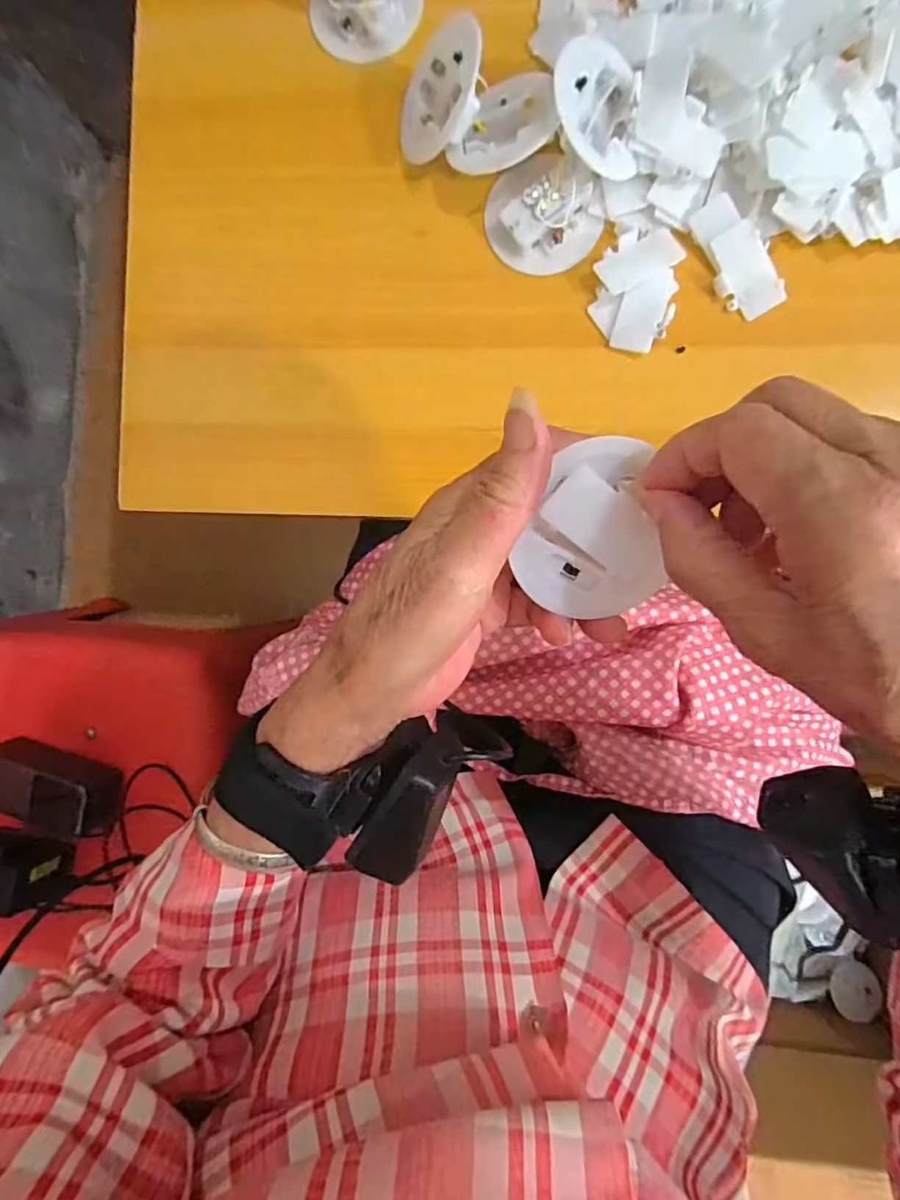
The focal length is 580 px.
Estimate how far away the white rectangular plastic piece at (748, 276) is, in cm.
31.4
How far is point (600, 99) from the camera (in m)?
0.296
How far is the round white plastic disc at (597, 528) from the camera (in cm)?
20.7
